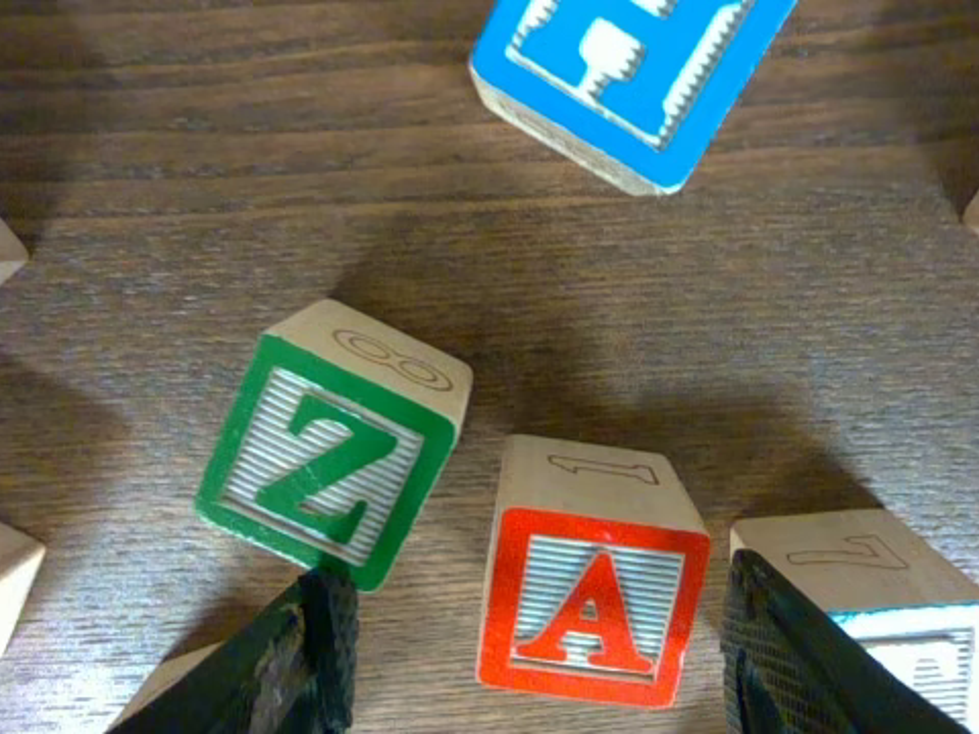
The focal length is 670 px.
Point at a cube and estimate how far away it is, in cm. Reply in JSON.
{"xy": [343, 425], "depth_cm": 9.1}
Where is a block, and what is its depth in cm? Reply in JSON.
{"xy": [598, 557], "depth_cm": 9.5}
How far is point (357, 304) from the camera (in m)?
0.12
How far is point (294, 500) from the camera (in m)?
0.09
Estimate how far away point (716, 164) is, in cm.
11.2
